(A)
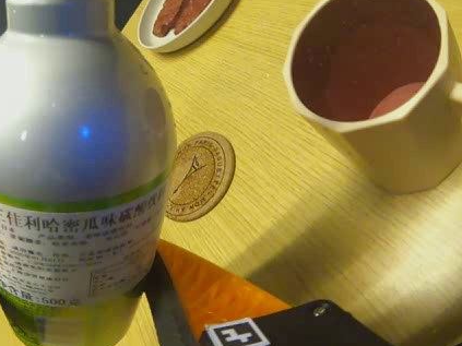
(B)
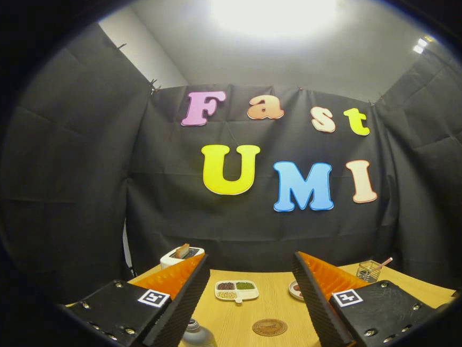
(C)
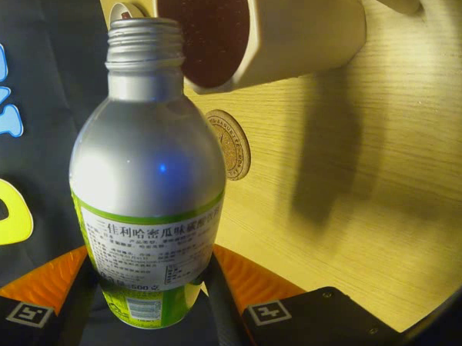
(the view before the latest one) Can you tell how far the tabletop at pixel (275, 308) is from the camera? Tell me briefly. Looks like 13.6 inches.
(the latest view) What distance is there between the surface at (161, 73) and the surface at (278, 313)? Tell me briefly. roughly 4.1 inches
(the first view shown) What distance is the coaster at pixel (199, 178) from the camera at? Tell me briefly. 13.2 inches from the camera.
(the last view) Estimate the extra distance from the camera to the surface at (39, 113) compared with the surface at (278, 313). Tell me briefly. 18.1 inches more distance.
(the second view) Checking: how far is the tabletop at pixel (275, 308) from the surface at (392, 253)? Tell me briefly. Somewhere around 33.6 inches.
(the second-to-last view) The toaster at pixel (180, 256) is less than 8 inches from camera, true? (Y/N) N
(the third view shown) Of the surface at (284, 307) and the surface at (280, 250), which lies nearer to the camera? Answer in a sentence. The surface at (284, 307) is the nearer one.
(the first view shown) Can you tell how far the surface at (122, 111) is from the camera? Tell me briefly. Approximately 3.0 inches.
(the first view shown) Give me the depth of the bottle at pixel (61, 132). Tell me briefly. Around 2.7 inches.
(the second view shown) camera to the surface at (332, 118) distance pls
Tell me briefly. 37.5 inches or so.
